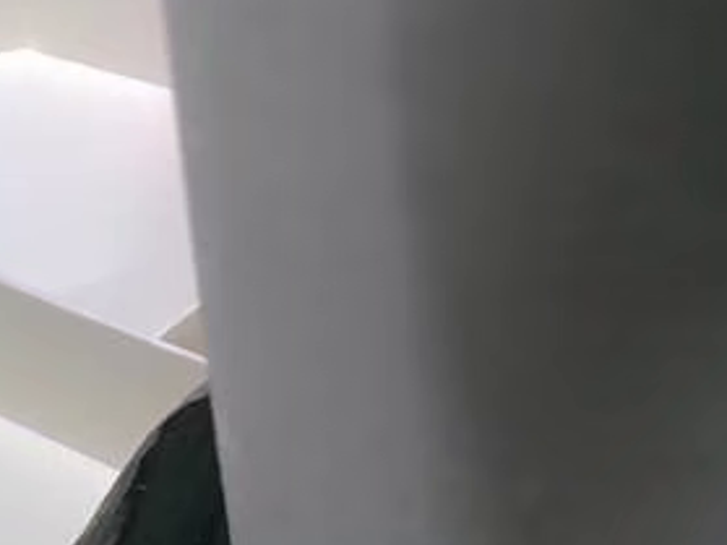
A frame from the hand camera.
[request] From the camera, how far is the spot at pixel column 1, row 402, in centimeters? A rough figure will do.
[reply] Depth: 17 centimeters.
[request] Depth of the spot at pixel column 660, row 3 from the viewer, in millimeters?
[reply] 44 millimeters from the camera.
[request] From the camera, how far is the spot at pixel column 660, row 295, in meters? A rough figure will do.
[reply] About 0.05 meters from the camera.
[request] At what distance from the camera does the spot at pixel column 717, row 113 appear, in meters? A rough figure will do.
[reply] It's 0.05 meters away.
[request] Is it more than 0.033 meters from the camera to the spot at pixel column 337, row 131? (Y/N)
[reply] Y.
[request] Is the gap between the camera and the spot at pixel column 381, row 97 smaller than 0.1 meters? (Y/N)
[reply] Y.
